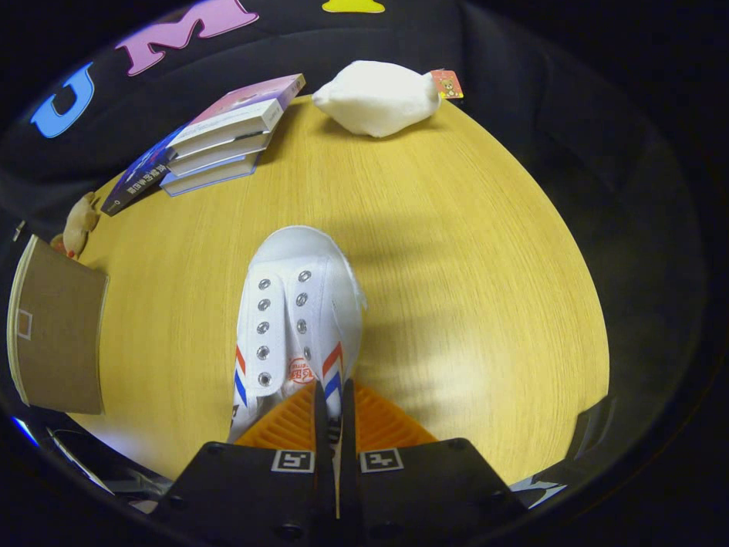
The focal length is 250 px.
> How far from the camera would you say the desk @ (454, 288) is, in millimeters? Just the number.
199
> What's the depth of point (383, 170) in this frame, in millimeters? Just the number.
271
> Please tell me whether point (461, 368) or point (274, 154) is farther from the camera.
point (274, 154)
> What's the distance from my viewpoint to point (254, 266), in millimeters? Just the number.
162
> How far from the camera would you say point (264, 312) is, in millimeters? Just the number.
143
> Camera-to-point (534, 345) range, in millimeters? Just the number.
168
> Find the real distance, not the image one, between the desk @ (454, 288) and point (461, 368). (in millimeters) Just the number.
73
